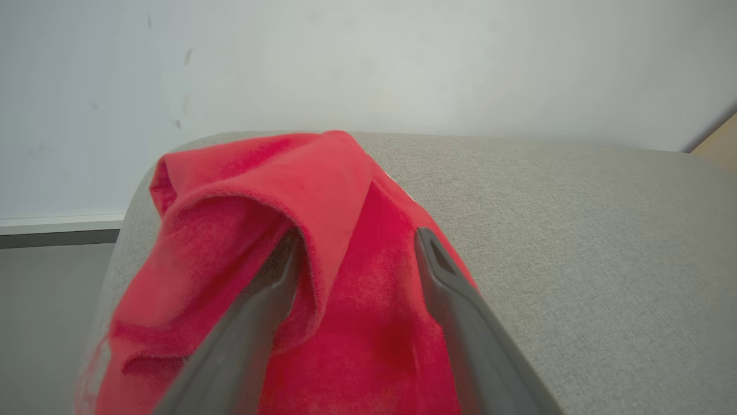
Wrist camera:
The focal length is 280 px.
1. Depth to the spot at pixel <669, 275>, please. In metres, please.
approx. 0.197 m
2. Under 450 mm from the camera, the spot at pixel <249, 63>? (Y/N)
Y
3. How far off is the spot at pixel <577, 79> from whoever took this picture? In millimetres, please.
approx. 418 mm
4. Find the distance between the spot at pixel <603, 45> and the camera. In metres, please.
approx. 0.381 m
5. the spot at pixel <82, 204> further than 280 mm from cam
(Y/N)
Y
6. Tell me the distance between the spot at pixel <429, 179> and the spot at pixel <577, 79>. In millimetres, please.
approx. 392 mm
